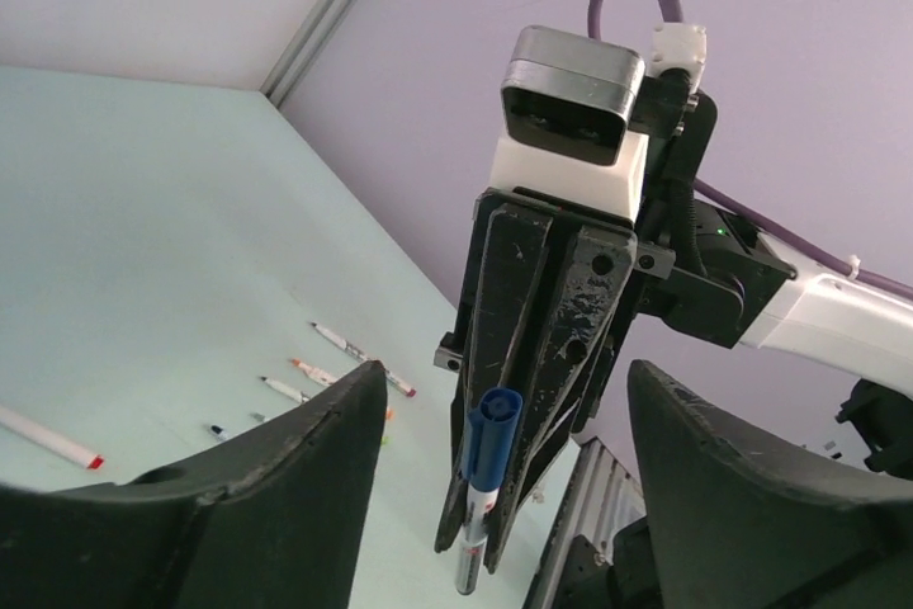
- What is the fingertip distance to the dark blue pen cap, in millimeters? Digits only.
= 13
